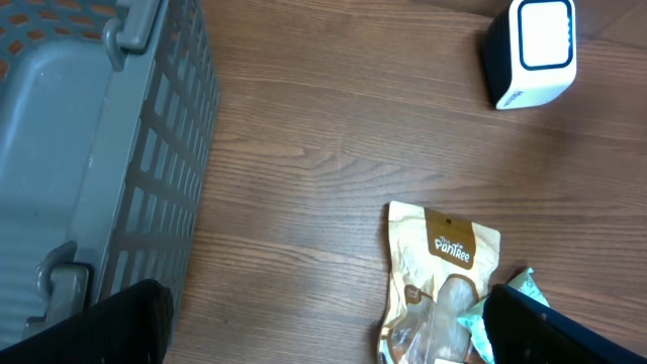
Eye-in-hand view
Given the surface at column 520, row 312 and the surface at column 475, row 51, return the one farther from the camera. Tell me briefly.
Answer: The surface at column 475, row 51 lies farther out.
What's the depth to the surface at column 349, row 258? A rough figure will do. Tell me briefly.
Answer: It's roughly 16in from the lens.
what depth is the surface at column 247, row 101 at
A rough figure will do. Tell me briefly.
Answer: Roughly 17in.
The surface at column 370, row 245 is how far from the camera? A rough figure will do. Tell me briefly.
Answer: About 16in from the camera.
